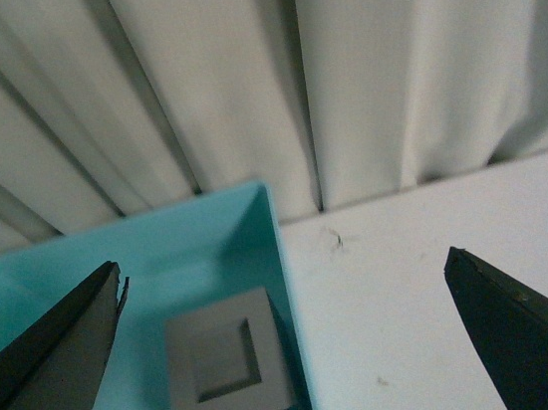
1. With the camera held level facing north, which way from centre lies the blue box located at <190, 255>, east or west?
west
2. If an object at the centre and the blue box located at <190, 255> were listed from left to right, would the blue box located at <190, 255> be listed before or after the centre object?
before
